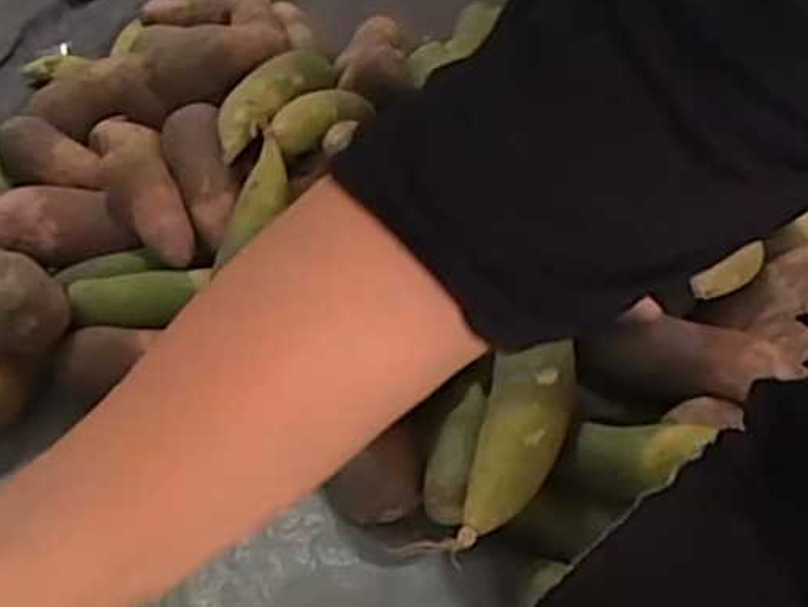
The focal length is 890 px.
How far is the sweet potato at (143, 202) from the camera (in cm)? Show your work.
Endpoints: (113, 119), (170, 267)
True span ≈ 16.1 cm
Span in pixels = √((170 - 113)² + (267 - 119)²) = 159 px
Depth = focal length · true span / span in pixels = 890 · 16.1 / 159 = 90.1 cm
